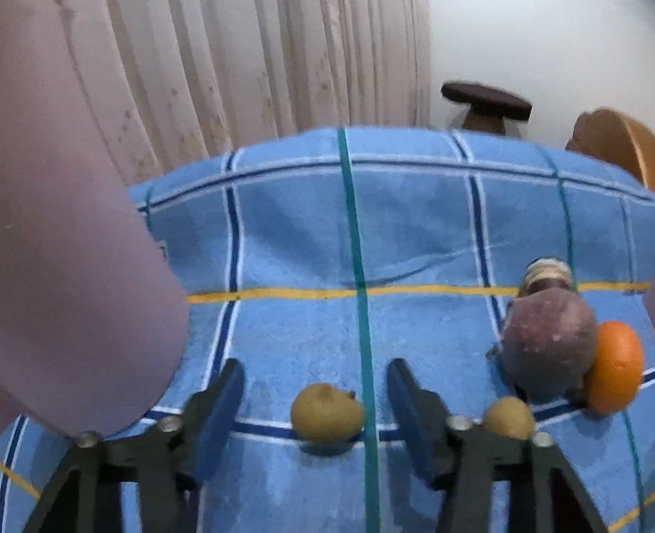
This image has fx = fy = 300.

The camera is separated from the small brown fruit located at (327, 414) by 0.100 m.
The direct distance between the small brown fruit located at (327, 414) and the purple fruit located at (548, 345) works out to 0.094 m.
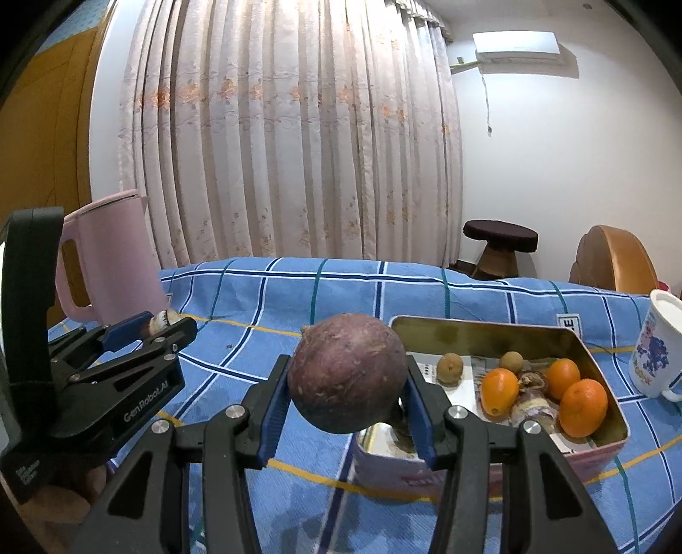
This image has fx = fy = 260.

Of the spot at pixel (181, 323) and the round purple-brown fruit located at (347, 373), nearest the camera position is the round purple-brown fruit located at (347, 373).
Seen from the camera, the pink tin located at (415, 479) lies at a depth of 0.114 m.
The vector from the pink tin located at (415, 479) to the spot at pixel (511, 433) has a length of 0.078 m.
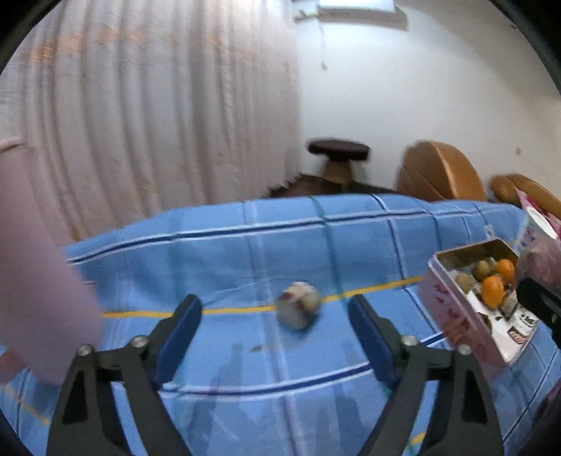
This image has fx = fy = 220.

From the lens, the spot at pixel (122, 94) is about 0.531 m away.
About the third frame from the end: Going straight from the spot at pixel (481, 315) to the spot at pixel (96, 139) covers 0.211 m.
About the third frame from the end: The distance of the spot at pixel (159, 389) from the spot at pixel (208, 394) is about 0.063 m.
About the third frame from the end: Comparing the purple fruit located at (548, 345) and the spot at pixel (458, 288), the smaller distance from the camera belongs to the purple fruit located at (548, 345).
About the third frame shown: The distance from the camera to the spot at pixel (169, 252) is 0.192 m.
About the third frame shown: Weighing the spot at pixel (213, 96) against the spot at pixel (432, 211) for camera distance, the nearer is the spot at pixel (432, 211).
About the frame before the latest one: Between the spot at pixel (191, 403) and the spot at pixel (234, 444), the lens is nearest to the spot at pixel (234, 444).
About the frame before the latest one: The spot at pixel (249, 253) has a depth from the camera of 1.032 m.
